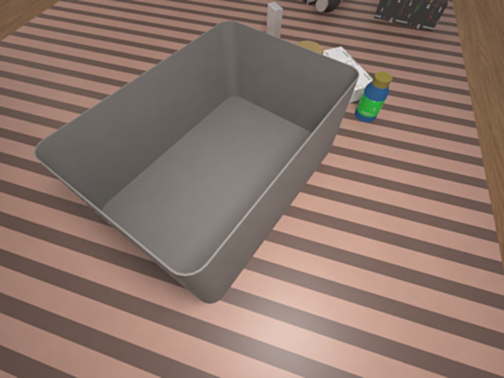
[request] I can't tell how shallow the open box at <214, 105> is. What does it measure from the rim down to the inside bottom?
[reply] ~0.15 metres
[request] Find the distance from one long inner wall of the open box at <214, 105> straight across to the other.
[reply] ~0.24 metres
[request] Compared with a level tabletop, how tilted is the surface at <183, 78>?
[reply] ~90°
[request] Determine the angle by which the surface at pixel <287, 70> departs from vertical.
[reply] ~0°
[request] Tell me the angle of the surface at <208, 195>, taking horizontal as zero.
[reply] ~0°
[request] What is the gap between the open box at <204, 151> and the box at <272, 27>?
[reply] ~0.22 metres
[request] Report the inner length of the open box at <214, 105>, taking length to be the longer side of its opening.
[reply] ~0.36 metres
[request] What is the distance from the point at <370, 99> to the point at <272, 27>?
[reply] ~0.33 metres
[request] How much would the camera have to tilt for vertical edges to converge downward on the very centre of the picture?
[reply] ~32°
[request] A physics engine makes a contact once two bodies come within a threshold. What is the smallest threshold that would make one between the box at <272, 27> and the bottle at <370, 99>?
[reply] ~0.29 metres
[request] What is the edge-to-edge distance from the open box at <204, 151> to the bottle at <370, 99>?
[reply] ~0.09 metres
